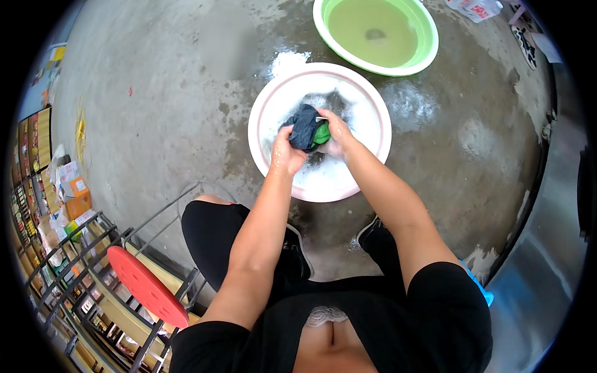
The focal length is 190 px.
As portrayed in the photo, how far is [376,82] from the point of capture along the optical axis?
0.493 meters

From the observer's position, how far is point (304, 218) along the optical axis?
67.5cm

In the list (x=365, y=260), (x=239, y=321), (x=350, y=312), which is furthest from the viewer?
(x=365, y=260)

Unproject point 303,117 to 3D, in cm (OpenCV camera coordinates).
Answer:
(0.3, -16.8, 40.2)

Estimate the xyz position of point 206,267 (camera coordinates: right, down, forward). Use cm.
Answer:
(-22.4, 17.6, 38.6)

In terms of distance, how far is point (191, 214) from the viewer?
0.379 m

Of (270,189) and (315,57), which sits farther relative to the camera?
(315,57)

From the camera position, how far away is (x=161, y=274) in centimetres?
74.9

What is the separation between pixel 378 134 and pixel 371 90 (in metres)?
0.110

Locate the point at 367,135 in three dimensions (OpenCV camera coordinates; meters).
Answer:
(0.166, -0.147, 0.451)

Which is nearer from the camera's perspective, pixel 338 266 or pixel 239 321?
pixel 239 321

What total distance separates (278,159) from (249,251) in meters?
0.190

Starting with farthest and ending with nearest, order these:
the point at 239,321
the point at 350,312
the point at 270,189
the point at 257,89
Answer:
the point at 257,89
the point at 270,189
the point at 350,312
the point at 239,321

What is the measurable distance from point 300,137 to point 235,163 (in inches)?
12.88

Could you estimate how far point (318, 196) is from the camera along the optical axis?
19.95 inches

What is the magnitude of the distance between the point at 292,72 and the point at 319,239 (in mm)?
574

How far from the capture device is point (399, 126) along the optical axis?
53.9cm

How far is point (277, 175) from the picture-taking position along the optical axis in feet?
1.243

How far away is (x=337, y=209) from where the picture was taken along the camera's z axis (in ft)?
2.116

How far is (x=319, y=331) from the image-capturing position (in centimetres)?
20.6

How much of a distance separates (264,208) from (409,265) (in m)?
0.275

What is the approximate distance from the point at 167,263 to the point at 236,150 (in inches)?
41.92

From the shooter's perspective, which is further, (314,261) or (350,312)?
(314,261)
